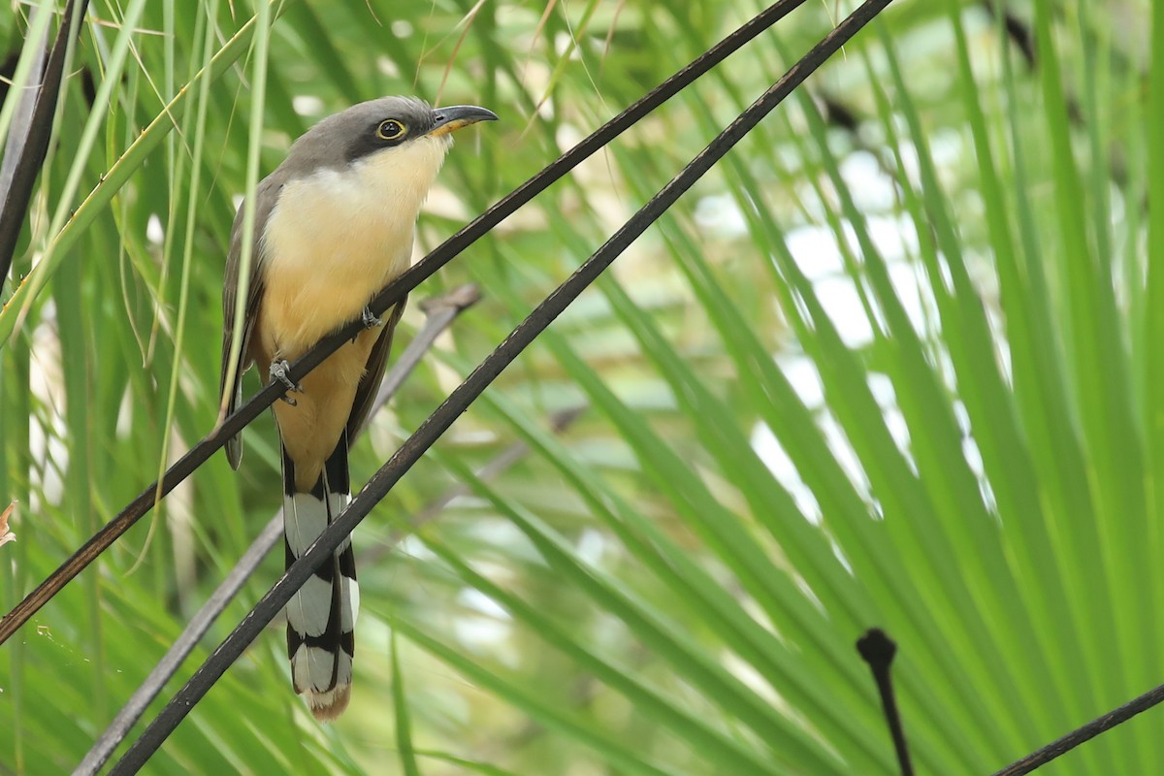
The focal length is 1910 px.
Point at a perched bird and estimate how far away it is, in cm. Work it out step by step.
Pixel: (304, 302)
Endpoints: (308, 706), (355, 106)
Size in the image = √((355 − 308)² + (706 − 106)²) = 602 px
Real size ≈ 27.0 cm
Distance from the camera = focal length × real size / size in the image = 1910 × 27.0 / 602 = 85.7 cm
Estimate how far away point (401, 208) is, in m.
0.84
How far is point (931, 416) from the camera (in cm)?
72.3
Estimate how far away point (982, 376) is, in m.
0.73
